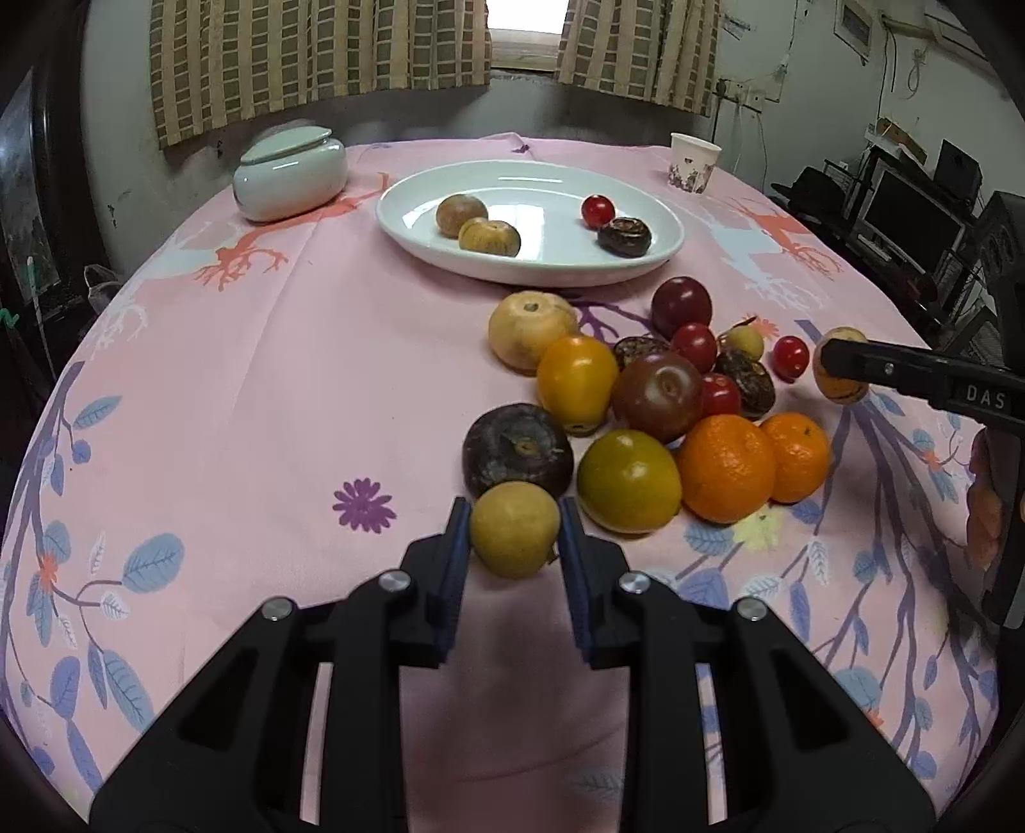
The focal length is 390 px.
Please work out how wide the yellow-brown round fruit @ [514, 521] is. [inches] 1.0 in
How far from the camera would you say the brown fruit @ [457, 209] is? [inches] 10.7 in
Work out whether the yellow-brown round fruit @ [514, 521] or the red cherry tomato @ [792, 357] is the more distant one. the red cherry tomato
